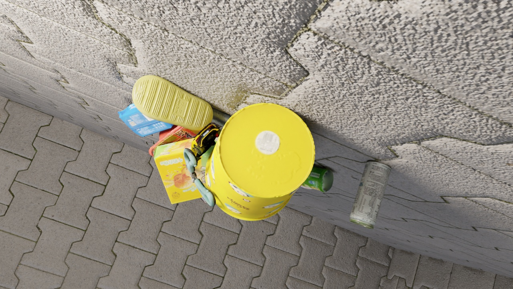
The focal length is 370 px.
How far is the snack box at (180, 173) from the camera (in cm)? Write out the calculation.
Edge pixels: (183, 140), (182, 202)
Real span ~ 16.9 cm
Apparent span = sqrt((183 - 182)**2 + (202 - 140)**2) = 62 px
Depth = focal length * real span / apparent span = 370 * 16.9 / 62 = 100.9 cm
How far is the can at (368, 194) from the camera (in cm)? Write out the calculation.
Edge pixels: (379, 162), (360, 225)
Real span ~ 15.0 cm
Apparent span = sqrt((379 - 360)**2 + (225 - 162)**2) = 66 px
Depth = focal length * real span / apparent span = 370 * 15.0 / 66 = 84.1 cm
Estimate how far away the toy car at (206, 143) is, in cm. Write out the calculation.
Edge pixels: (192, 151), (219, 126)
Real span ~ 8.6 cm
Apparent span = sqrt((219 - 192)**2 + (151 - 126)**2) = 37 px
Depth = focal length * real span / apparent span = 370 * 8.6 / 37 = 86.0 cm
